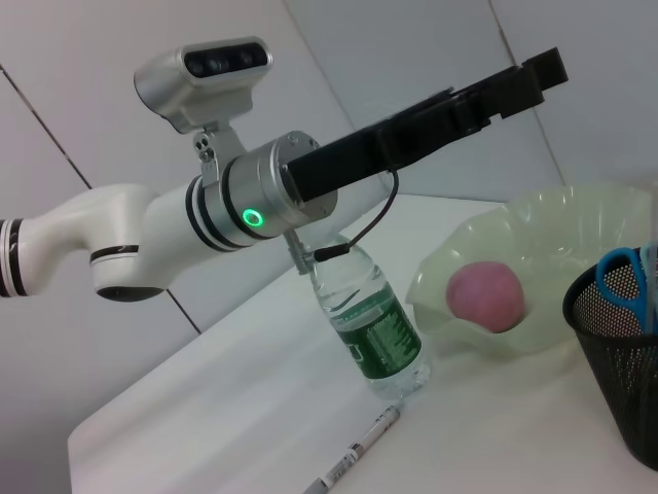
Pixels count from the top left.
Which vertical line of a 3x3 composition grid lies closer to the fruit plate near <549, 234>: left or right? right
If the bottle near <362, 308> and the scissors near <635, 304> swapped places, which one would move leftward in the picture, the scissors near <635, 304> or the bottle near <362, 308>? the scissors
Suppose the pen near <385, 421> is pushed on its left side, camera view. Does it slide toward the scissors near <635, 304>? yes
